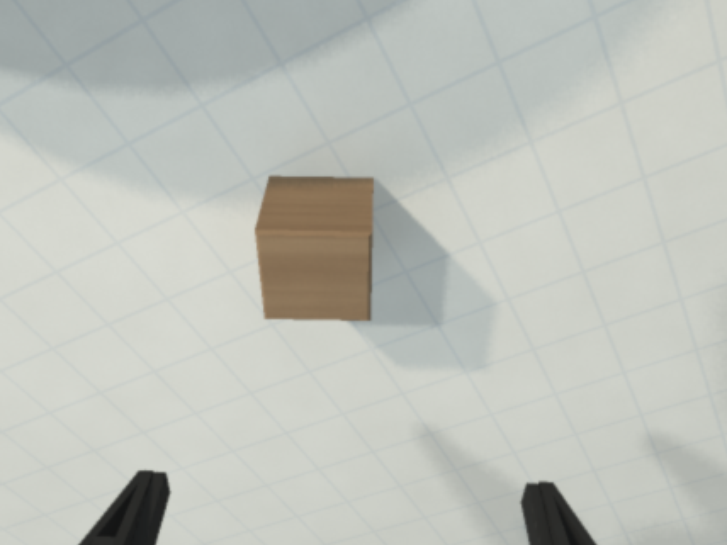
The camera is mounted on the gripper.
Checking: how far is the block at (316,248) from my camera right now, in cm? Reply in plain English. The block at (316,248) lies at roughly 13.9 cm from the camera.
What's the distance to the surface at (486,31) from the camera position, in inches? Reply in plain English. Measured from the camera, the surface at (486,31) is 5.3 in away.
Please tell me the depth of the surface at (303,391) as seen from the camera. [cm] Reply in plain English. The estimated depth of the surface at (303,391) from the camera is 19.8 cm.
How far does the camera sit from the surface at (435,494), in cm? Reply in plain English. The range from the camera to the surface at (435,494) is 22.7 cm.
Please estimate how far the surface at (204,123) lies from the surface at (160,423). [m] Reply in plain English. The surface at (160,423) lies at a distance from the surface at (204,123) of about 0.102 m.
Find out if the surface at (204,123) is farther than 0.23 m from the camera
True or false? False
